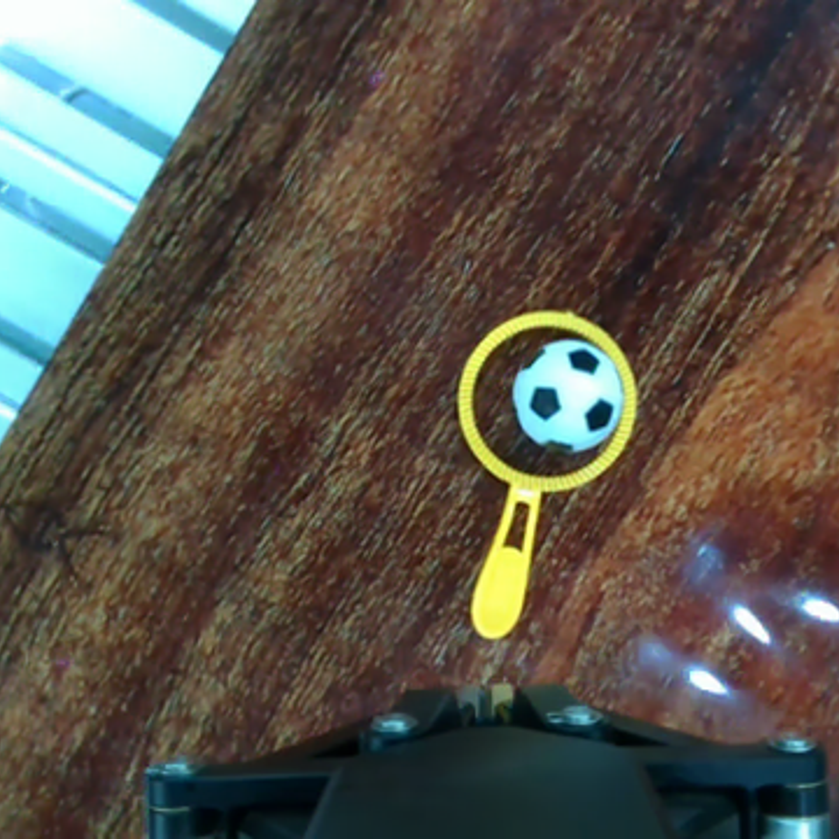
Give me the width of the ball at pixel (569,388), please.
34 mm
